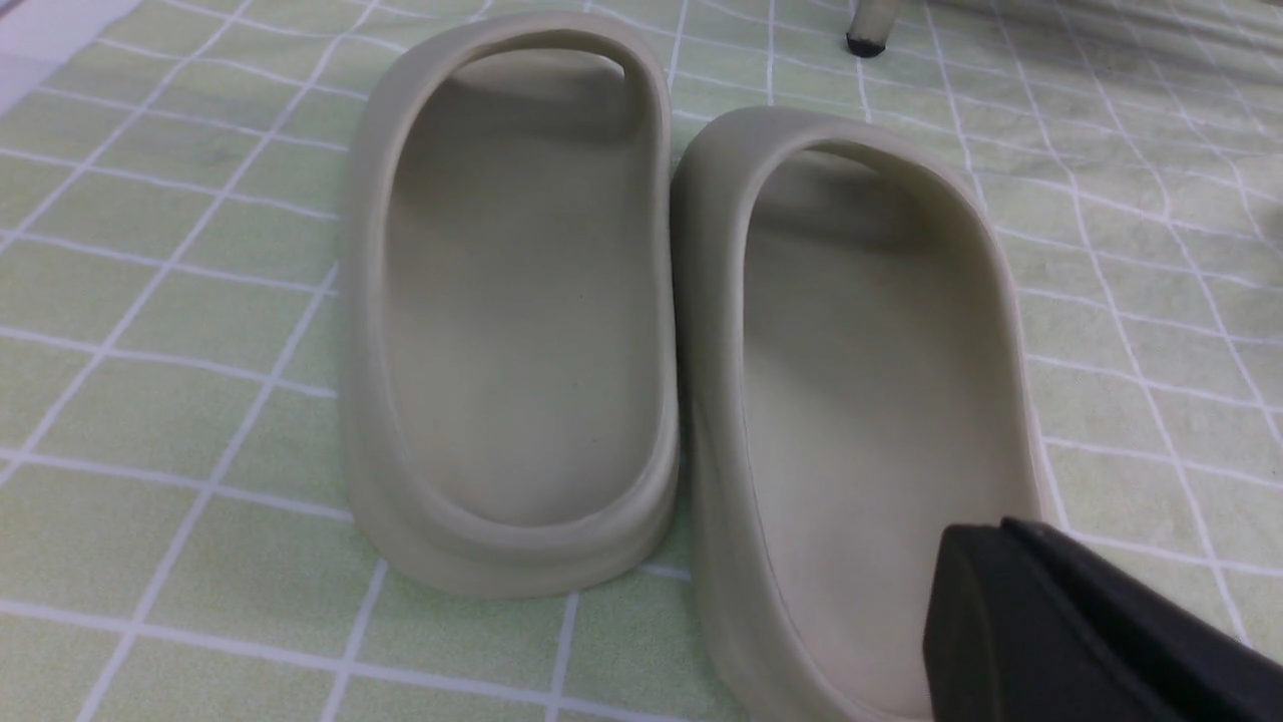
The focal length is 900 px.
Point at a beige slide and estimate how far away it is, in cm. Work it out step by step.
Location: (509, 387)
Opposite edges: (343, 309), (672, 300)
Size in the image = √((672 − 343)² + (309 − 300)²) = 329 px
True size ≈ 9.1 cm
Distance = focal length × true size ÷ size in the image = 900 × 9.1 ÷ 329 = 24.9 cm
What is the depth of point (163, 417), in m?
0.245
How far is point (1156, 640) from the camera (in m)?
0.091
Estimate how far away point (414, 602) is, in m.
0.221
